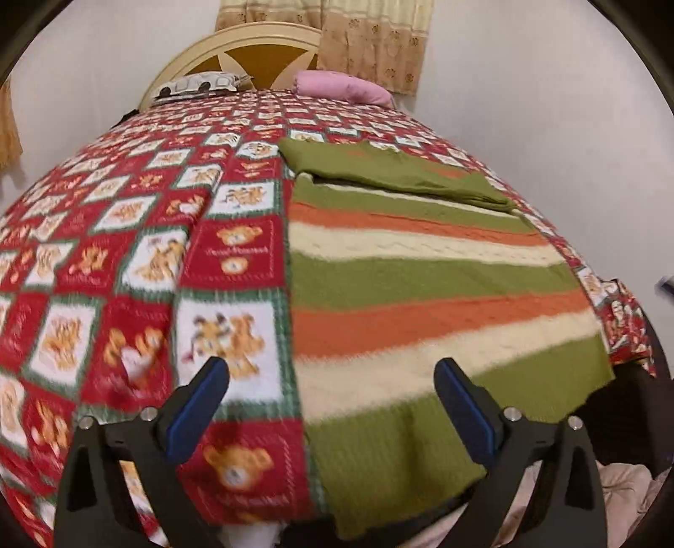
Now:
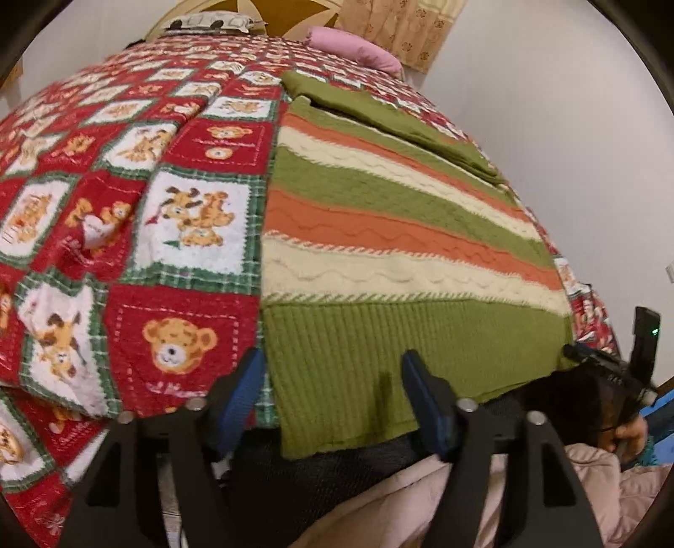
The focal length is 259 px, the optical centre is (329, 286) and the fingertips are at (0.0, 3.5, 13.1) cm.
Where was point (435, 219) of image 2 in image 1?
[455, 288]
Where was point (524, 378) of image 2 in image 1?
[556, 419]
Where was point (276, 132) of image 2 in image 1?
[286, 228]
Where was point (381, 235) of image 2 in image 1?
[405, 328]
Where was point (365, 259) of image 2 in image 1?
[393, 360]
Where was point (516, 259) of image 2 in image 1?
[538, 297]
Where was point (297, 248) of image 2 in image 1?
[328, 368]
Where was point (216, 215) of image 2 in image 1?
[247, 342]
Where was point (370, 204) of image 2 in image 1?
[391, 294]
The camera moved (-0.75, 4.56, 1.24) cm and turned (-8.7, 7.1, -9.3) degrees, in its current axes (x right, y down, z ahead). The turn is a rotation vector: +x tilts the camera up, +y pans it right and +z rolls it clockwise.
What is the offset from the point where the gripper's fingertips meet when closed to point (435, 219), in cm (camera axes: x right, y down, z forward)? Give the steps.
Same point in image 1: (455, 288)
Lens distortion: too large to triangulate
Depth by eye ≈ 21.3 cm
Right of the camera ≈ 9.5 cm
Down from the camera ≈ -6.1 cm
Offset = (right, down, depth) − fingertips = (9.5, -6.1, 21.3) − (0.0, 3.5, 13.1) = (9.5, -9.6, 8.2) cm
Is that point where the fingertips would close? no
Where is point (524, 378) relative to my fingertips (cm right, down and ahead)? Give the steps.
Same point in image 1: (556, 419)
Lens distortion: too large to triangulate
Depth by eye ≈ 17.4 cm
Right of the camera ≈ 17.7 cm
Down from the camera ≈ 8.3 cm
Offset = (right, down, depth) − fingertips = (17.7, 8.3, 17.4) − (0.0, 3.5, 13.1) = (17.7, 4.8, 4.3) cm
Is that point where the fingertips would close? no
